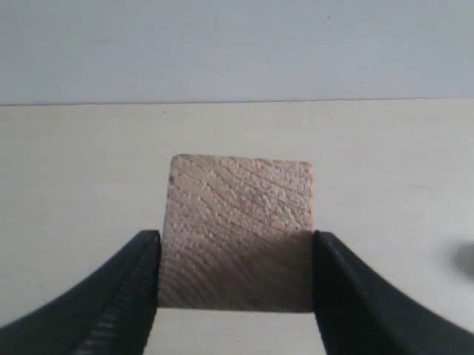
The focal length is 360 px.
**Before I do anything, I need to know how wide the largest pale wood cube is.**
44 mm

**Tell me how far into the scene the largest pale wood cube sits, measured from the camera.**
110 mm

